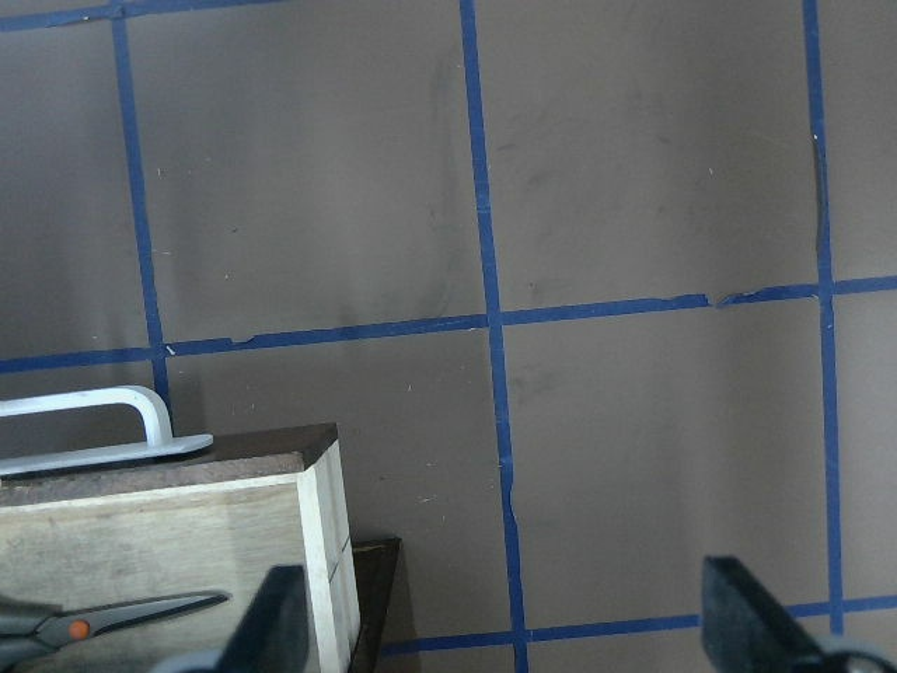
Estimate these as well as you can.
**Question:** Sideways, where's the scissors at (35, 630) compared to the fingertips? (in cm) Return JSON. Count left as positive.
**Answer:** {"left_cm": 24.1}

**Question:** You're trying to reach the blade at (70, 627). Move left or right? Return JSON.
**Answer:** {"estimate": "left"}

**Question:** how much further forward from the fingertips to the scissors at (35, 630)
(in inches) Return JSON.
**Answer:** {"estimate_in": 7.1}

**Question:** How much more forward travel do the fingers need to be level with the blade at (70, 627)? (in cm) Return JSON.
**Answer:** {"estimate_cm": 18.0}

